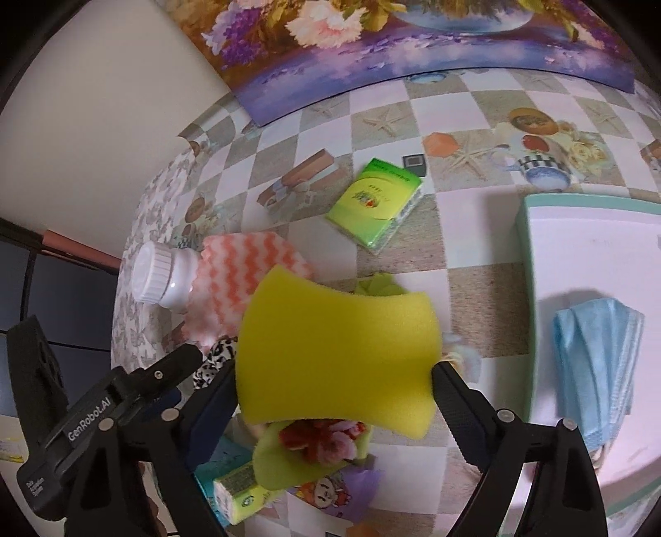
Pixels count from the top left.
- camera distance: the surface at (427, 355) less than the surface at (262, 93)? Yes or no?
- Yes.
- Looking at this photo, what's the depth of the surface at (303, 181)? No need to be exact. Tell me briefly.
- Approximately 0.23 m.
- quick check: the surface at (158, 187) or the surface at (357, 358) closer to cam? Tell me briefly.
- The nearer one is the surface at (357, 358).
